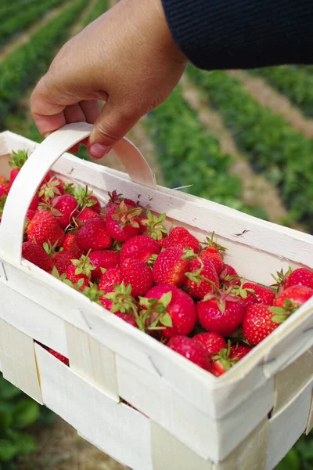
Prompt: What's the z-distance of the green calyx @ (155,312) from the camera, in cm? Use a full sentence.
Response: From the look of it, the green calyx @ (155,312) is 52.0 cm from the camera.

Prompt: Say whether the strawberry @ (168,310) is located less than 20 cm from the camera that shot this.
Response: No.

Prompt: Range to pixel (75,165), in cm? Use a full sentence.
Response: The depth of pixel (75,165) is 69.2 cm.

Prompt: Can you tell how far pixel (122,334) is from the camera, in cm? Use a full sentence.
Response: The camera sees pixel (122,334) at a depth of 47.9 cm.

